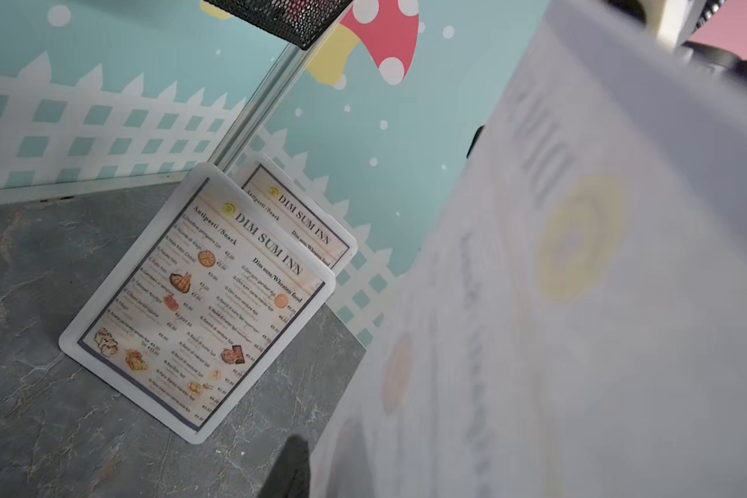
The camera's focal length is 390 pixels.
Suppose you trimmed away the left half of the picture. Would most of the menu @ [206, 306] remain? no
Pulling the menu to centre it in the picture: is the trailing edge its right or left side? left
